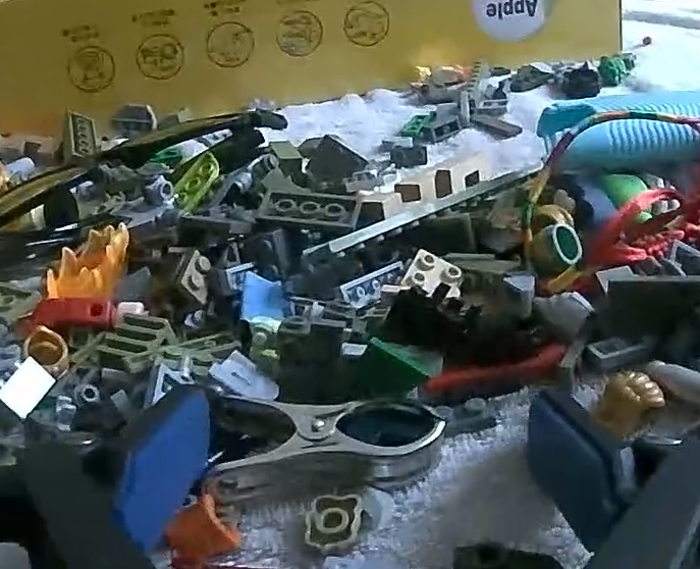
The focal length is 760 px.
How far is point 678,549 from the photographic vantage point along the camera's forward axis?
0.072m

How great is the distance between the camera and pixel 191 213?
0.253 meters

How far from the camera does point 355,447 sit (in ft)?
0.488

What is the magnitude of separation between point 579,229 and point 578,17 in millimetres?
276

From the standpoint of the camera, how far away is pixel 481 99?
0.374m

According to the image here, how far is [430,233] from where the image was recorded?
0.769 feet

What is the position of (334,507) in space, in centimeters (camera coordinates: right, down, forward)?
(-0.3, 4.5, 14.8)

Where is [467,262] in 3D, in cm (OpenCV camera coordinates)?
(3.5, -0.6, 22.6)

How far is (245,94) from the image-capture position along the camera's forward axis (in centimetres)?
42.6

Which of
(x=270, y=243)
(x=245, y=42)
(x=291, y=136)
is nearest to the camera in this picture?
(x=270, y=243)

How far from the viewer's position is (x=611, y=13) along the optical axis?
0.450 m

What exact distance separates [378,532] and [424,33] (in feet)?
1.156

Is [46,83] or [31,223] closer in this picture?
[31,223]

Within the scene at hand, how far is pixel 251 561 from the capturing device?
0.138 metres

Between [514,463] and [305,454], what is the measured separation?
0.044 metres

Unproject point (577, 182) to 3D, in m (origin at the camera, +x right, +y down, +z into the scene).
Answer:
(0.073, -0.032, 0.235)

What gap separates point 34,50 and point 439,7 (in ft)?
0.777

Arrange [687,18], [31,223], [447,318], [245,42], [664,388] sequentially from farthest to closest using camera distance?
[687,18], [245,42], [31,223], [447,318], [664,388]

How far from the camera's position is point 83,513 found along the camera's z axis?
86 mm

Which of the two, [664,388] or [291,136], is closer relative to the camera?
[664,388]

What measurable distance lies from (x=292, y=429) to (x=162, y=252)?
0.107m

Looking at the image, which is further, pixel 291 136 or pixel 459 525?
pixel 291 136

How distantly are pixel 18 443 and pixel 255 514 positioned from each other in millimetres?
67
